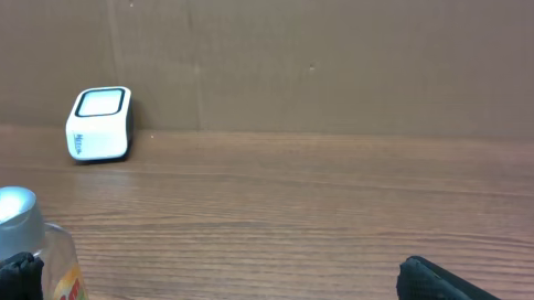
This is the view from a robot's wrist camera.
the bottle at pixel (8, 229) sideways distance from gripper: Left by 4 inches
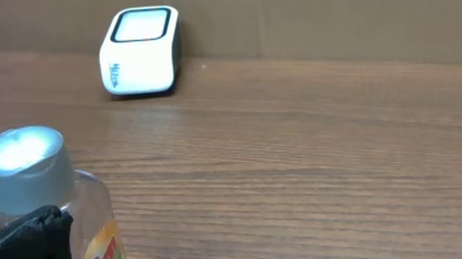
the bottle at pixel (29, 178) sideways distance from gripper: Left by 4 inches
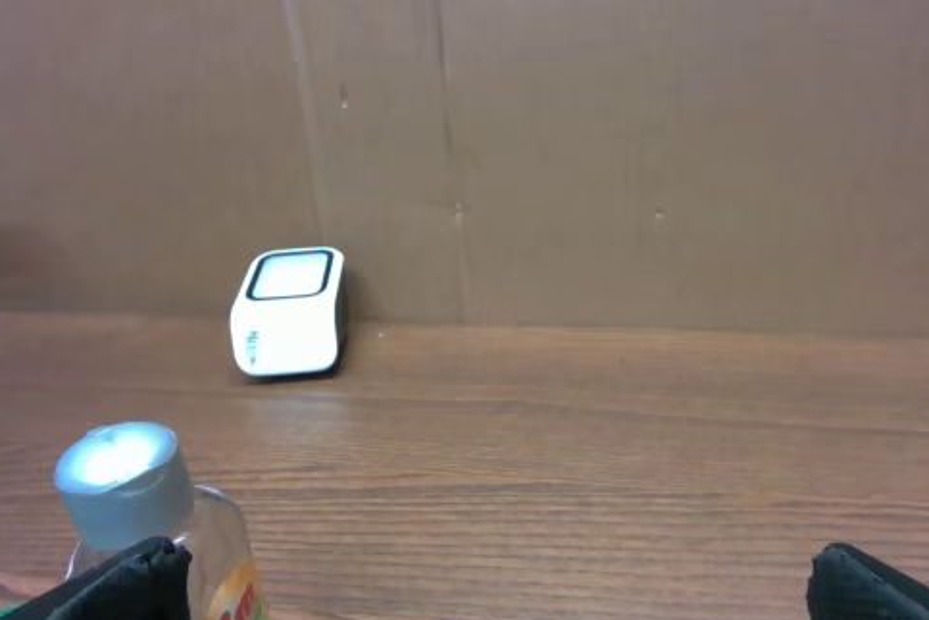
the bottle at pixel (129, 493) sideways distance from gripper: Left by 4 inches
